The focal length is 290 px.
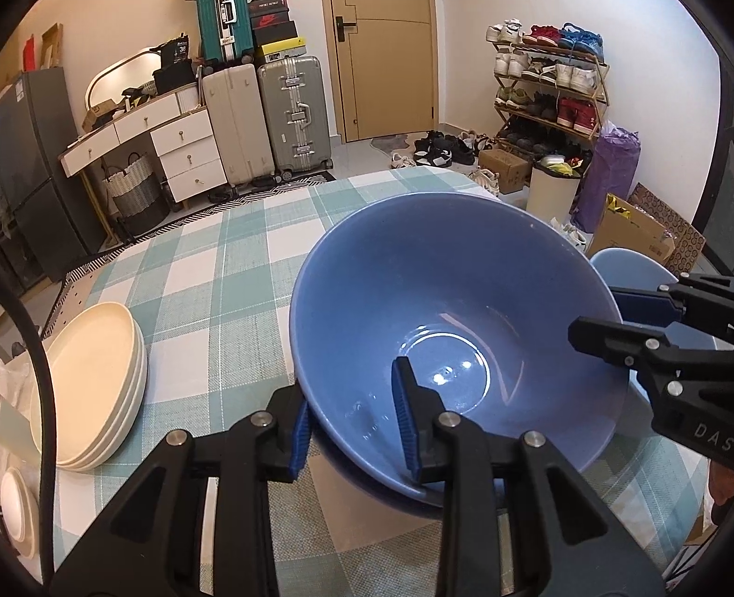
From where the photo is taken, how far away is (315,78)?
1.36m

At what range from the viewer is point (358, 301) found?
0.584 ft

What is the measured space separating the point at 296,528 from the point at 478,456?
0.20 m

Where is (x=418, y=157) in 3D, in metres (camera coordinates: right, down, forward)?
(0.402, -1.070, 1.974)

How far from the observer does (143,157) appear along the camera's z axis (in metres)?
1.34

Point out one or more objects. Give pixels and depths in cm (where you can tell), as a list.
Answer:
- shoe rack (548,86): 115.9 cm
- bin (552,188): 122.6 cm
- small white dish (18,515)
- large blue bowl (459,296): 21.3 cm
- checked table (216,287): 37.9 cm
- paler blue bowl (632,273)

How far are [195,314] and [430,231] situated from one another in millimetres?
325

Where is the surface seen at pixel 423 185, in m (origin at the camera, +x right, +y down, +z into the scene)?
(0.115, -0.224, 0.531)

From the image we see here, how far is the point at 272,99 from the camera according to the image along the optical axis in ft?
4.49

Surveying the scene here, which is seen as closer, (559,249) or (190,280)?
(559,249)

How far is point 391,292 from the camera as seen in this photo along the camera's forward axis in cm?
19.9

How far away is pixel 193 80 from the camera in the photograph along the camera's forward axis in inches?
44.68

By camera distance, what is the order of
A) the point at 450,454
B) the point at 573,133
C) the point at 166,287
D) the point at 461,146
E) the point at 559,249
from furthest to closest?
the point at 461,146 → the point at 573,133 → the point at 166,287 → the point at 559,249 → the point at 450,454

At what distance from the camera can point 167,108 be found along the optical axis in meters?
1.13

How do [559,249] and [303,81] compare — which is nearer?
[559,249]

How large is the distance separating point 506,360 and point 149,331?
43.3 centimetres

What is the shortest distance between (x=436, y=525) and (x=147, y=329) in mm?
426

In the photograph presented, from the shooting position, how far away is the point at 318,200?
0.52m
